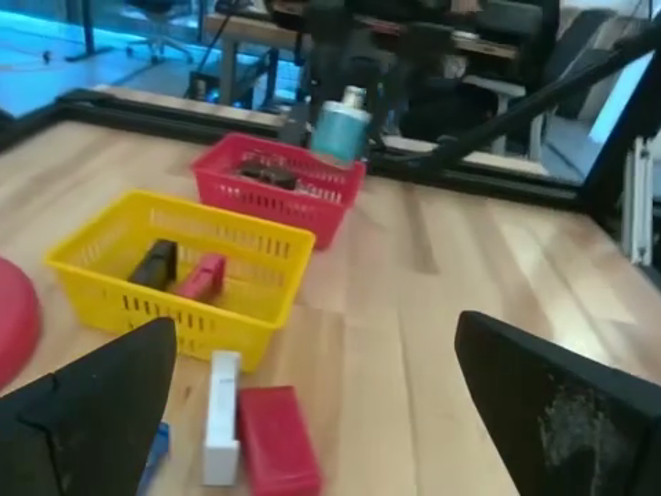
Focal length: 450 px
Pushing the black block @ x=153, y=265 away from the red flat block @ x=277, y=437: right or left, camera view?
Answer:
left
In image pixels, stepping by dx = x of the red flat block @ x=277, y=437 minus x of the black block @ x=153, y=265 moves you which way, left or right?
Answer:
right
